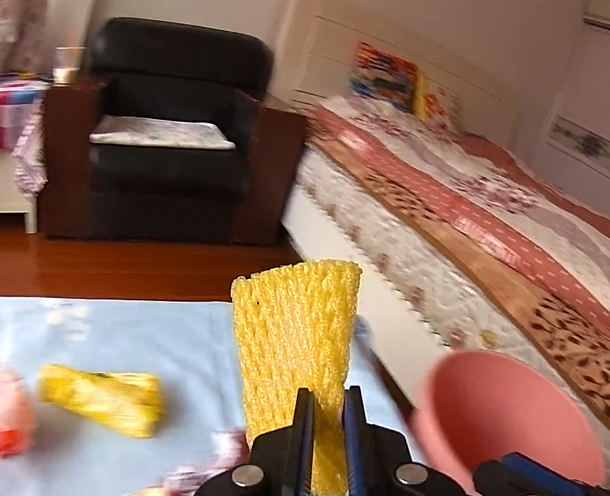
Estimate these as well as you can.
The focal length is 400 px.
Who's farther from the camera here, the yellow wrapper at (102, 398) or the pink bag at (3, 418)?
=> yellow wrapper
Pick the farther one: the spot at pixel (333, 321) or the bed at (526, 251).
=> bed at (526, 251)
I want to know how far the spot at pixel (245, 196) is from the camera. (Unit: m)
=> 1.43
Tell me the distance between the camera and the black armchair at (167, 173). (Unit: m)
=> 1.25
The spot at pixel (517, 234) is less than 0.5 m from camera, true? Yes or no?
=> no
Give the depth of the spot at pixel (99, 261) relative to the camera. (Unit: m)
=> 1.21
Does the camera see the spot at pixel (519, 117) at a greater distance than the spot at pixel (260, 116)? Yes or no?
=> yes
